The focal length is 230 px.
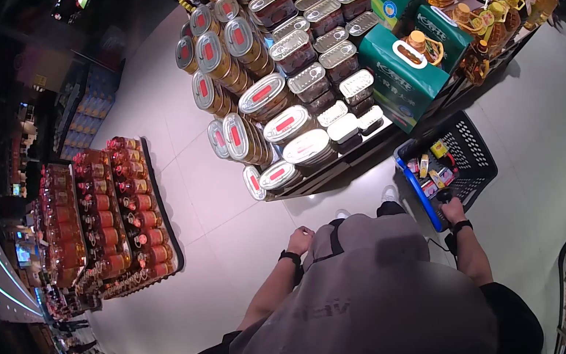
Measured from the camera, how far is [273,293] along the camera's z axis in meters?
0.428

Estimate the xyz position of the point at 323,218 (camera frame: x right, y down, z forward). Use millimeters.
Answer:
(262, 275, 1454)

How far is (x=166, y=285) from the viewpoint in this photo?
1972mm

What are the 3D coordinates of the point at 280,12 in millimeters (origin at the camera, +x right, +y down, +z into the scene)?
(-16, -399, 444)

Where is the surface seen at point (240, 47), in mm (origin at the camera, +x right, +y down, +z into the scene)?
(-107, -305, 467)

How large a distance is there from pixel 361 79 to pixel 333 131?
0.588 ft

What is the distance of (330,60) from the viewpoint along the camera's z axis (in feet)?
1.606

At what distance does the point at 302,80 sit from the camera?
1.711ft

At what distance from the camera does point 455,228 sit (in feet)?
1.592

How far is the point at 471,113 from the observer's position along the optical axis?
1.155 metres

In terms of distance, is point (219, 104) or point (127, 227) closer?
point (219, 104)

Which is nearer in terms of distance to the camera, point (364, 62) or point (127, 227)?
point (364, 62)

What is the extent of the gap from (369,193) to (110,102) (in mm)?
3869

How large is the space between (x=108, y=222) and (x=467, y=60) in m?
2.444

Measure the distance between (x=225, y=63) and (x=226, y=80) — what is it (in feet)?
0.191

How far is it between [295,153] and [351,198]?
2.912 feet

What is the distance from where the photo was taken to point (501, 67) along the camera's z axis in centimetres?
86.0

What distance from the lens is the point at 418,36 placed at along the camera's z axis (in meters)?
0.405

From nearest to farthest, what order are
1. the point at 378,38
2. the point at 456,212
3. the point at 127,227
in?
the point at 378,38, the point at 456,212, the point at 127,227

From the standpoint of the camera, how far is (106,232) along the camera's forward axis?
1.375 m

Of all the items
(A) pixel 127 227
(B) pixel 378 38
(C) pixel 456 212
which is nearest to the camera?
(B) pixel 378 38

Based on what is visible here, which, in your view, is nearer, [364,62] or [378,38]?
[378,38]

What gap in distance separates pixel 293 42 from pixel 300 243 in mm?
536
